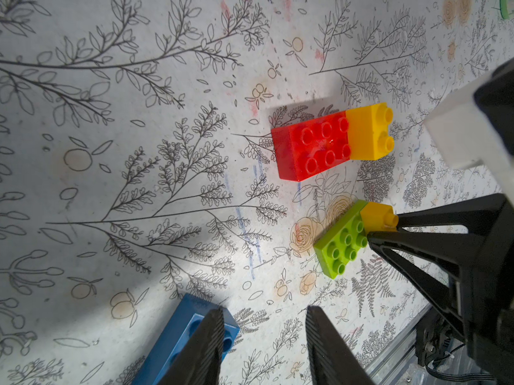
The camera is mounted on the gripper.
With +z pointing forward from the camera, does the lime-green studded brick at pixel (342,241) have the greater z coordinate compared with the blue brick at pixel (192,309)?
yes

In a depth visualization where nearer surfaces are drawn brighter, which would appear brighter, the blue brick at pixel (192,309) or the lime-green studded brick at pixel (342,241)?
the blue brick

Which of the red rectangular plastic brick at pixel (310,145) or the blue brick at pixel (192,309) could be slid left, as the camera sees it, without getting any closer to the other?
the blue brick

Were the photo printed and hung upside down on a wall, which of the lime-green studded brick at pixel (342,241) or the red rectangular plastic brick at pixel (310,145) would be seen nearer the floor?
the red rectangular plastic brick

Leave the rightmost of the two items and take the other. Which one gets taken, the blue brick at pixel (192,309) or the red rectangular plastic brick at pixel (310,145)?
the blue brick

